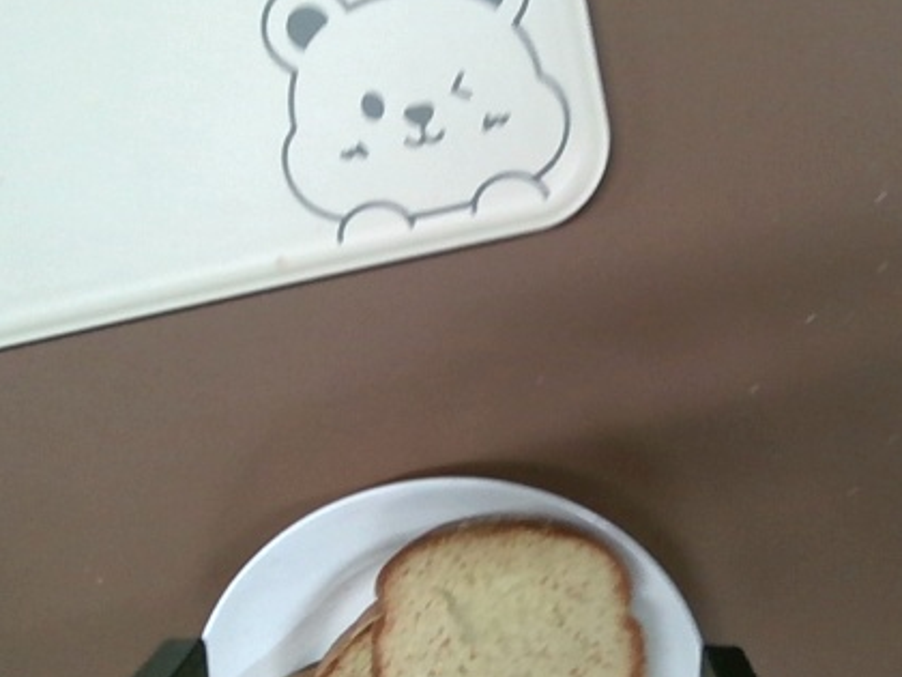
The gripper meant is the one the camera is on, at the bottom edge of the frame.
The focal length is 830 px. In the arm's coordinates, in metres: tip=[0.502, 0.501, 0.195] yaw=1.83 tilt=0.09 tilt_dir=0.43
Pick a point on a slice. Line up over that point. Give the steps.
Slice: at (507, 650)
Spot straight below the gripper: (479, 407)
Error right in the image ≈ 0.010 m
Error up in the image ≈ -0.086 m
Image right, in the arm's axes = (cos(yaw), sin(yaw)) = (cos(1.83), sin(1.83)) = (-0.256, 0.967)
Image up, in the arm's axes = (-sin(yaw), cos(yaw)) = (-0.967, -0.256)
Move = error right × image right + error up × image up = 0.010 × (-0.256, 0.967) + (-0.086) × (-0.967, -0.256) = (0.081, 0.032) m
New position = tip + move = (0.502, 0.501) + (0.081, 0.032) = (0.583, 0.533) m
Distance to move = √(0.081² + 0.032²) = 0.087 m
Lined up to begin with (within 0.02 m)? 0.087 ≥ 0.02, so no
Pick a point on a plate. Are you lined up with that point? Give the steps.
Plate: at (303, 589)
Spot straight below the gripper: (479, 407)
Error right in the image ≈ -0.076 m
Error up in the image ≈ -0.074 m
Image right, in the arm's axes = (cos(yaw), sin(yaw)) = (cos(1.83), sin(1.83)) = (-0.256, 0.967)
Image up, in the arm's axes = (-sin(yaw), cos(yaw)) = (-0.967, -0.256)
Move = error right × image right + error up × image up = -0.076 × (-0.256, 0.967) + (-0.074) × (-0.967, -0.256) = (0.091, -0.055) m
New position = tip + move = (0.502, 0.501) + (0.091, -0.055) = (0.593, 0.446) m
Distance to move = √(0.091² + (-0.055)²) = 0.106 m
Lined up (within 0.02 m)? 0.106 ≥ 0.02, so no
